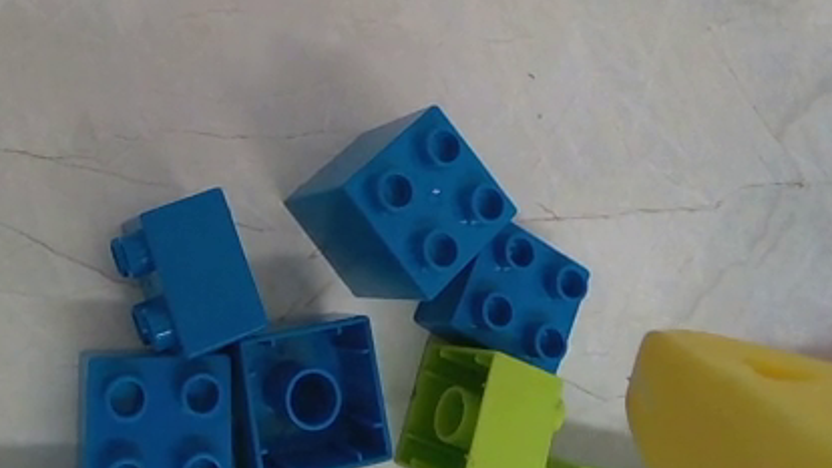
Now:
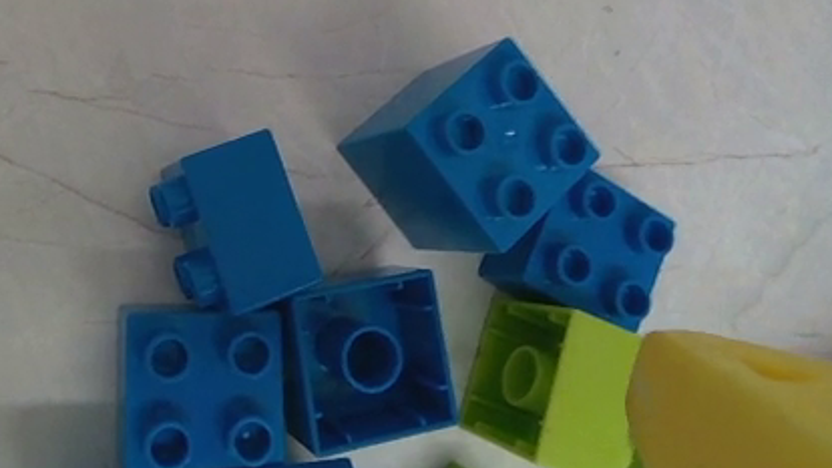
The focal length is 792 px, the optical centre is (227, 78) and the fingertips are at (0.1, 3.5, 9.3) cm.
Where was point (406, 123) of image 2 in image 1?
[344, 182]
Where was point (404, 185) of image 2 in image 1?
[344, 238]
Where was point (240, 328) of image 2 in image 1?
[192, 370]
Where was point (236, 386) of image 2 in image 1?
[188, 425]
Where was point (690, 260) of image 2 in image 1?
[606, 305]
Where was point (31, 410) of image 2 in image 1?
out of view
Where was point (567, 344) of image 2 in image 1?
[490, 384]
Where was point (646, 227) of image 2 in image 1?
[562, 276]
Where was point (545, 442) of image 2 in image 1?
out of view
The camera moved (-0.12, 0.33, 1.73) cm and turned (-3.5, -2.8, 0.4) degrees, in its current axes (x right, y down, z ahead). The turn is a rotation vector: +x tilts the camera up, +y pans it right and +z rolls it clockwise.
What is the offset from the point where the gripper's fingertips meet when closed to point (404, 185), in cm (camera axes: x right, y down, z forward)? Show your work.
In image 1: (344, 238)
Lens distortion: small
With the camera's turn undone = (344, 238) rotated by (3.5, 2.8, -0.4) degrees = (383, 188)
Shift in x = 383 - 404 = -21 px
Pixels from centre = 383 - 227 = 156 px
Depth = (focal length · move right - pixels from centre · move ahead) / shift = (792 · (-0.12) - 156 · 1.73) / (-21) = (-95.04 - 269.88) / (-21) = -364.92 / (-21) = 17.4 cm
Right of the camera = (x - centre x) · depth / focal length = (404 - 227) · 17.4 / 792 = 3.9 cm
Down from the camera = (y - centre y) · depth / focal length = (185 - 78) · 17.4 / 792 = 2.4 cm
From the fingertips = (right, down, depth) - fingertips = (3.9, 2.4, 17.4) - (0.1, 3.5, 9.3) = (3.8, -1.1, 8.1) cm
Would closing now pinch that exact spot? no
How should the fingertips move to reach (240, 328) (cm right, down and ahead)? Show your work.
In image 1: (192, 370)
Lens distortion: small, but there's too little parallax to triangulate reliably
Depth by eye ≈ 15.5 cm
Right of the camera = (x - centre x) · depth / focal length = (240 - 227) · 15.5 / 792 = 0.3 cm
Down from the camera = (y - centre y) · depth / focal length = (328 - 78) · 15.5 / 792 = 4.9 cm
From the fingertips = (right, down, depth) - fingertips = (0.3, 4.9, 15.5) - (0.1, 3.5, 9.3) = (0.2, 1.4, 6.2) cm
Would closing now pinch that exact spot? no
